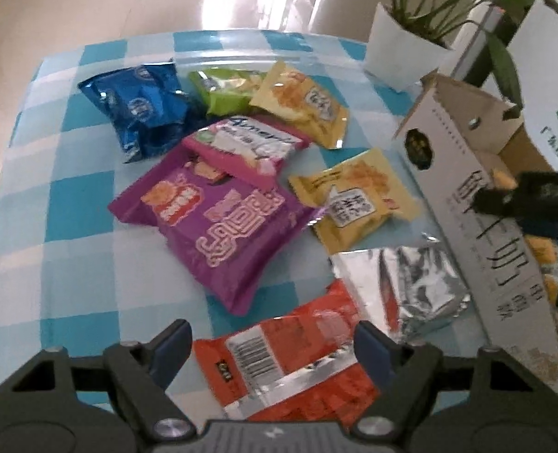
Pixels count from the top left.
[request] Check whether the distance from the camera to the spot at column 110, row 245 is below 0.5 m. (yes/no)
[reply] yes
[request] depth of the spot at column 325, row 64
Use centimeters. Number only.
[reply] 38
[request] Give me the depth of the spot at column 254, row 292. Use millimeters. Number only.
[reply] 191
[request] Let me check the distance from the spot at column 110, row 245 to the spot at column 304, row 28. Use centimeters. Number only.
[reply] 117
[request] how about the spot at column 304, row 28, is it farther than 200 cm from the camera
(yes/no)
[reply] no
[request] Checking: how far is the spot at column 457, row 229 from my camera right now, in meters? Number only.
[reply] 0.25
